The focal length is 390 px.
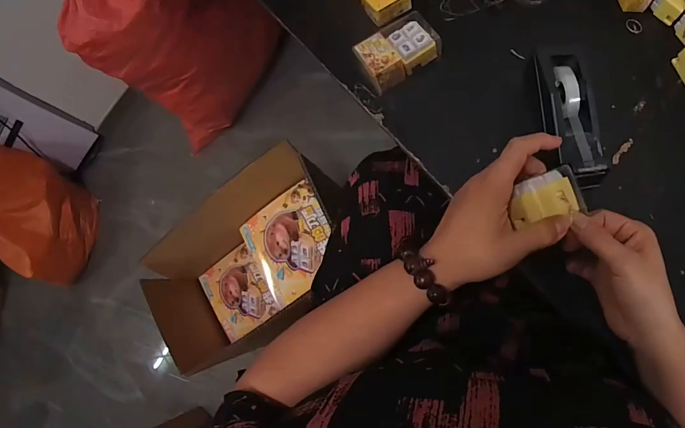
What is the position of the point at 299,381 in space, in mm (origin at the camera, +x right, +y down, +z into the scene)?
(-43, 134, 303)

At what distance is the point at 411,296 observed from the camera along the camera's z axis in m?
0.316

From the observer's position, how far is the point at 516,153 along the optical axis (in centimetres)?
28.1

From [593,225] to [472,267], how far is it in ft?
0.335

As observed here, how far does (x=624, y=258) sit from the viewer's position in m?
0.234

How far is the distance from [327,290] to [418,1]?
38.3 centimetres

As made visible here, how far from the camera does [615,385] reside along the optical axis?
0.699 feet

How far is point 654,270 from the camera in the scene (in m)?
0.224

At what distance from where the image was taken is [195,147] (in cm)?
124.2

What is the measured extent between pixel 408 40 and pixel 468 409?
1.216 ft

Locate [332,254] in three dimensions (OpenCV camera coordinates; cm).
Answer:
(-1.3, 4.9, 48.2)

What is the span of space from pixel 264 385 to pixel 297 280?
433 millimetres

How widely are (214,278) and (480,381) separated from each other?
79.6 cm

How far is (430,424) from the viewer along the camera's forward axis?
0.200m

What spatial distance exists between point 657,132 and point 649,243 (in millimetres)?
215

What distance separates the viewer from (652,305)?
0.216m

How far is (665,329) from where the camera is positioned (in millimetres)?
210

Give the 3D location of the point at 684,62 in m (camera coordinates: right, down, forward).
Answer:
(0.410, -0.207, 0.327)
